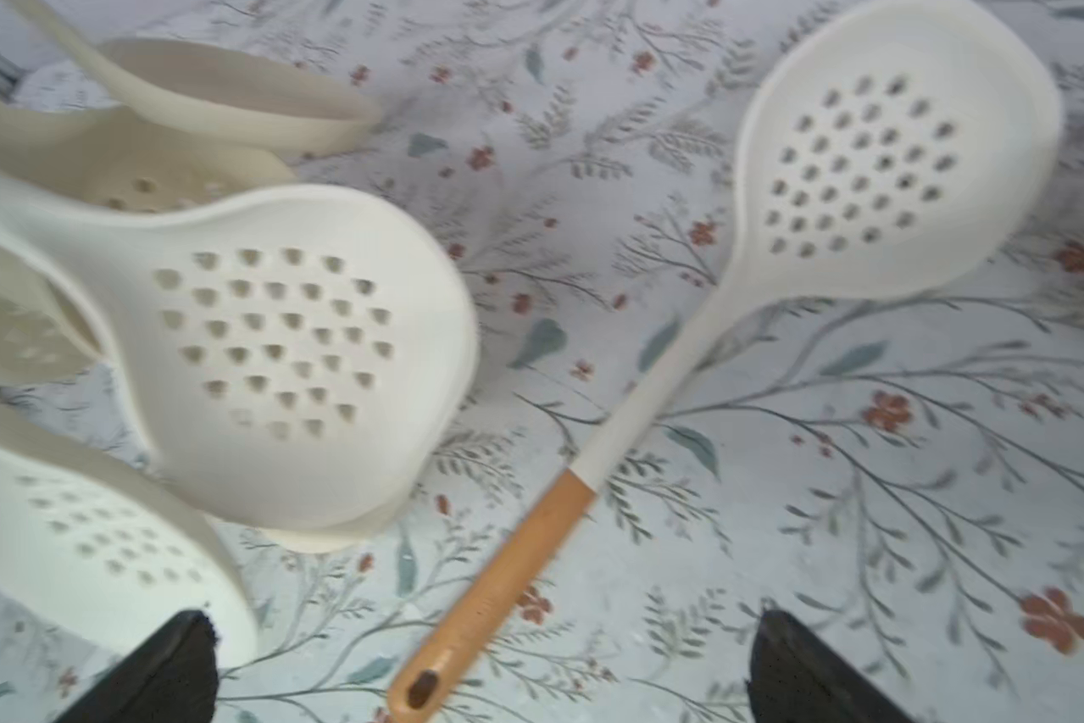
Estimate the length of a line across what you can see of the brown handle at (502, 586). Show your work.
Physical span: about 12.6 cm
Endpoints: (394, 721), (585, 484)
Span in pixels = sqrt((585 - 394)^2 + (721 - 484)^2) = 304 px
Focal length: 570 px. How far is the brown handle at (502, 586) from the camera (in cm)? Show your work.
Distance from the camera = focal length * physical span / span in pixels = 570 * 12.6 / 304 = 23.6 cm
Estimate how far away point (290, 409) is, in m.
0.198
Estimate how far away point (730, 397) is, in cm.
25.4
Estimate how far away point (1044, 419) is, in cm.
21.0
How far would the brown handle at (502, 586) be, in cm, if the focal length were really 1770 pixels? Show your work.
Distance from the camera = focal length * physical span / span in pixels = 1770 * 12.6 / 304 = 73.4 cm
